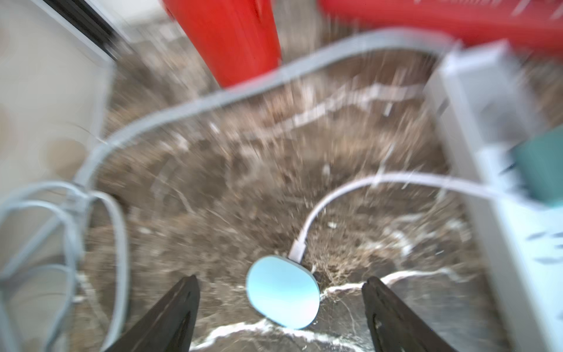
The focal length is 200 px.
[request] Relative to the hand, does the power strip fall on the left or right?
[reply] right
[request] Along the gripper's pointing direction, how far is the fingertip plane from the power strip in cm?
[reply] 9.7
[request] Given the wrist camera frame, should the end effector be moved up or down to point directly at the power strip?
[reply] up
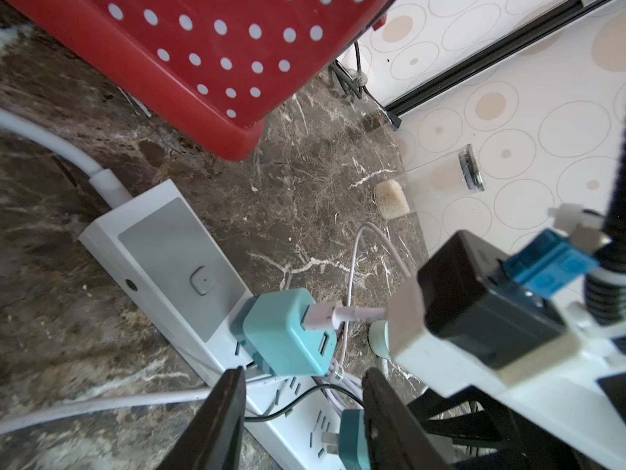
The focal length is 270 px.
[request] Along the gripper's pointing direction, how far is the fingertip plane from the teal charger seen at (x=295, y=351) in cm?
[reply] 3.2
